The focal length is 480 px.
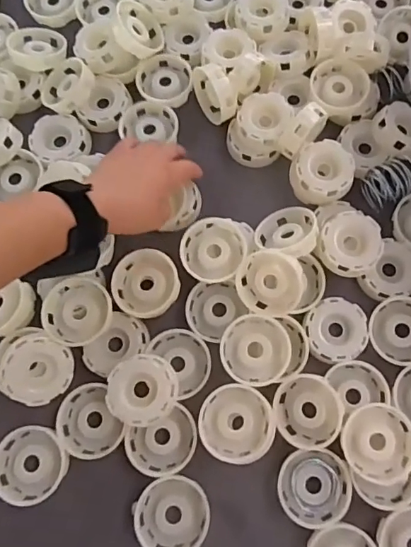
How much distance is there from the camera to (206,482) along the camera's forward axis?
458 millimetres

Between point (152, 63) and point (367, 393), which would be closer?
point (367, 393)

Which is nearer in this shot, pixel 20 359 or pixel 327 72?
pixel 20 359

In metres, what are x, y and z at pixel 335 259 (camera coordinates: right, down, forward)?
(0.129, -0.014, 0.466)

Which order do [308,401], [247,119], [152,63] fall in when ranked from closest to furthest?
[308,401], [247,119], [152,63]

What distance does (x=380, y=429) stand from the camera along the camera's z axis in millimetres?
439

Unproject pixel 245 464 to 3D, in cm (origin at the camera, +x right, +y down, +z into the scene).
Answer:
(3.8, 17.4, 45.5)

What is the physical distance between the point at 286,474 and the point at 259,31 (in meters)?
0.48

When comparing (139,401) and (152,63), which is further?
(152,63)

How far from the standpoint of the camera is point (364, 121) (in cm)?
51.9

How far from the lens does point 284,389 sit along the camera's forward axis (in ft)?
1.54

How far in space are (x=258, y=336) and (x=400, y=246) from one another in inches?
7.02

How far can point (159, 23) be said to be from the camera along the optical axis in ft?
1.88

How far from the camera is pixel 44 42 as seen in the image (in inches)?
23.18

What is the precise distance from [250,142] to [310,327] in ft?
0.69

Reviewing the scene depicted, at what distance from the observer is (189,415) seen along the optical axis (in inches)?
18.56

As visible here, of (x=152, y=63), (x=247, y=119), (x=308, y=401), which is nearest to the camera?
(x=308, y=401)

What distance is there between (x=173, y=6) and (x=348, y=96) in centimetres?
24.2

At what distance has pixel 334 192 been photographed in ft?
1.60

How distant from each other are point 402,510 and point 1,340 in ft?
1.35

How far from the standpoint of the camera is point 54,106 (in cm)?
56.4

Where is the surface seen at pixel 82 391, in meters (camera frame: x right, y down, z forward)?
(-0.119, 0.115, 0.496)

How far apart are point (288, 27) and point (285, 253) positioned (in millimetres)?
299
